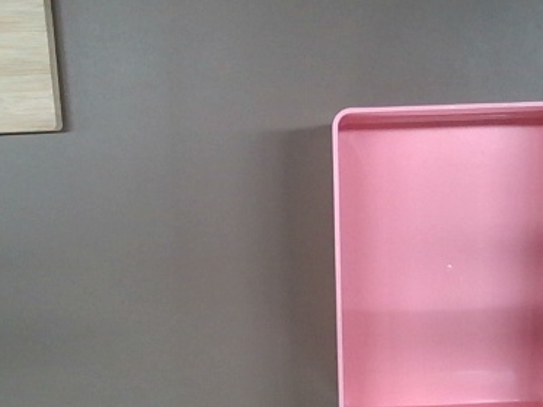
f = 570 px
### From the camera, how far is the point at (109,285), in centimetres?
57.9

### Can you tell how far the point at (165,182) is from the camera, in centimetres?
56.4

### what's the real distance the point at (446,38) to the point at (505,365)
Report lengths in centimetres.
33.9

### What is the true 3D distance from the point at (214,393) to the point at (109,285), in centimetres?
15.8

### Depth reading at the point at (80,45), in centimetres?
55.0

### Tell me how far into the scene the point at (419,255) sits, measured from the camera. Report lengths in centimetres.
56.2

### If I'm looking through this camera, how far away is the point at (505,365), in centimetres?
57.4

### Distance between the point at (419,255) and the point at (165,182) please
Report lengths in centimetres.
26.5

